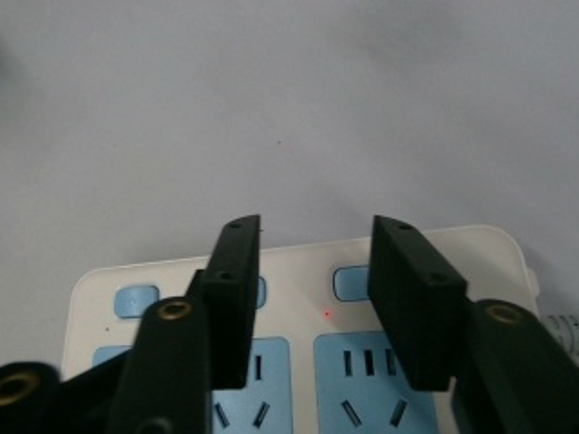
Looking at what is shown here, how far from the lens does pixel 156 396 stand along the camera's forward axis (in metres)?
0.051

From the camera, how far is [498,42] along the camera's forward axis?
0.583 ft

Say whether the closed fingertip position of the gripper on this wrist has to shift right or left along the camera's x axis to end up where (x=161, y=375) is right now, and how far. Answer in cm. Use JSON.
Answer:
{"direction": "left", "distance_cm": 2.3}

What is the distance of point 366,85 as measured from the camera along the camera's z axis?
188mm

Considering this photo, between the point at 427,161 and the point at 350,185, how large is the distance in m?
0.034

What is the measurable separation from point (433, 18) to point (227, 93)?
0.108 metres

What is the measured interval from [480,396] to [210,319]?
0.047 m

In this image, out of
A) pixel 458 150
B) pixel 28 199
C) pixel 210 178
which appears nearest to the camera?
pixel 458 150

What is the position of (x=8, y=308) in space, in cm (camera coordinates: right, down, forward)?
(-14.7, 4.8, 20.0)

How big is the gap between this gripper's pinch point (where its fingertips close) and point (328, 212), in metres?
0.061

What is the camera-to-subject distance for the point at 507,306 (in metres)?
0.070

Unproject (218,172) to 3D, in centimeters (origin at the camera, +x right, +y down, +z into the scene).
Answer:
(-3.5, -2.2, 19.3)

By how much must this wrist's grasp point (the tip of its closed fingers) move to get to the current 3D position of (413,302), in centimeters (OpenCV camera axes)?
(1.9, 1.0, -3.6)

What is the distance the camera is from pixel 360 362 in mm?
122

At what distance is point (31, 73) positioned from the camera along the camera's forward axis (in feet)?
0.847

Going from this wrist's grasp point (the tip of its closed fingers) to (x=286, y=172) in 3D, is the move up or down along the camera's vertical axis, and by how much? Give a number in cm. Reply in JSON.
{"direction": "up", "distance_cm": 2.7}

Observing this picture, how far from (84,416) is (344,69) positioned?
180 millimetres

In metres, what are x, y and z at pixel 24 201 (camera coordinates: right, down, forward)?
(-0.154, -0.009, 0.221)

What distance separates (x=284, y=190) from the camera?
181mm

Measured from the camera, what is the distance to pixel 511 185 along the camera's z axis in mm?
156

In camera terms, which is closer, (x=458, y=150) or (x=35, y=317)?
(x=458, y=150)

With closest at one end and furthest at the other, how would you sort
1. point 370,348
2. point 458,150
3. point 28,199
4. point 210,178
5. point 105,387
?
point 105,387 → point 370,348 → point 458,150 → point 210,178 → point 28,199

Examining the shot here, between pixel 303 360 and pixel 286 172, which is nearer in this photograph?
pixel 303 360

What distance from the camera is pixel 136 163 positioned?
209 mm

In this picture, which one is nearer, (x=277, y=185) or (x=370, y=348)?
(x=370, y=348)

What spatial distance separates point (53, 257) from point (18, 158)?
3.05 inches

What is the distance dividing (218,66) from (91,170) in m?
0.092
